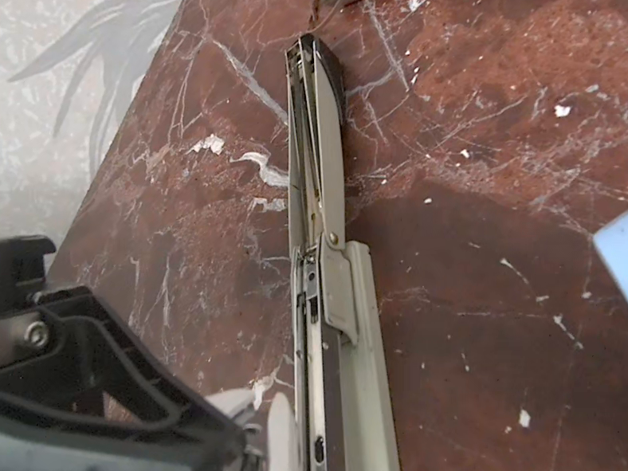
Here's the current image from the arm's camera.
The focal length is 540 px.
Question: If you stretched a string from the spot at pixel <188, 340> straight to the spot at pixel <60, 198>, how long would it be?
Answer: About 0.376 m apart.

Question: If you stretched a string from the spot at pixel <159, 233> straight to the spot at pixel <288, 261>, how long would it be?
Answer: About 0.164 m apart.

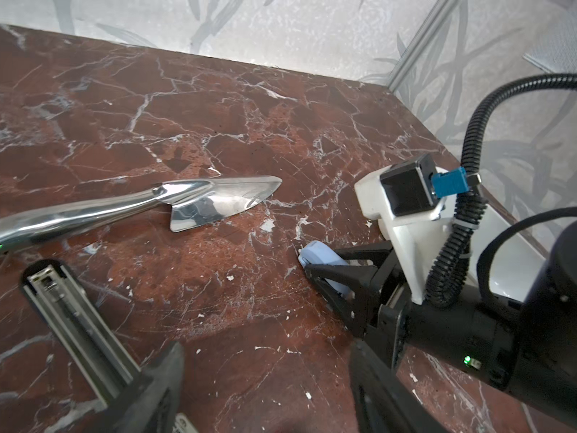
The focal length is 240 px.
Question: If you stretched a string from the spot at pixel <518, 385> straight to the spot at pixel <362, 66>, how long would it be?
Answer: About 0.741 m apart.

Question: If you stretched a string from the spot at pixel <495, 76> straight to the spot at pixel <82, 138>, how long would it be?
Answer: About 0.829 m apart.

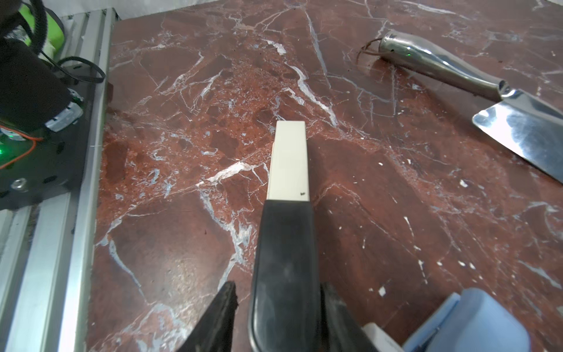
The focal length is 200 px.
Question: If you stretched a string from the spot at pixel <165, 214> straight to the spot at pixel <67, 258>, how long would it be?
Answer: About 0.073 m apart.

Question: If you stretched a string from the spot at pixel <338, 283> straight to the spot at pixel <74, 52>, how long would it be?
Answer: About 0.465 m apart.

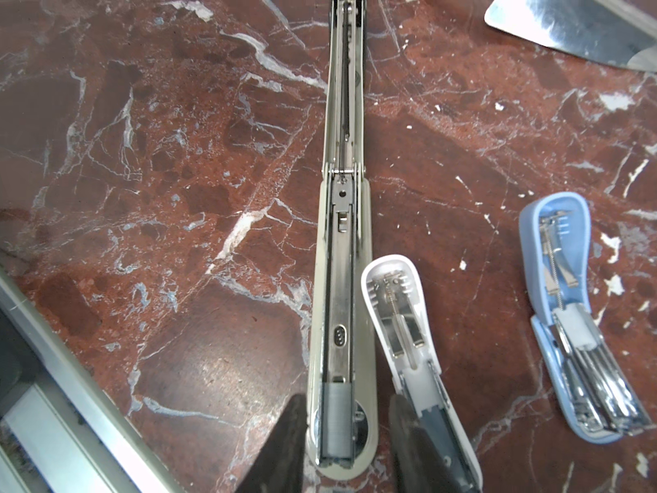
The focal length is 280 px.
Question: If you stretched a string from the spot at pixel <373, 195> straight to the spot at pixel <268, 35>, how long would it be?
Answer: About 0.166 m apart.

Question: If you stretched a string from the spot at pixel <154, 347> straight to the spot at pixel <405, 312>, how long would it be?
Answer: About 0.147 m apart.

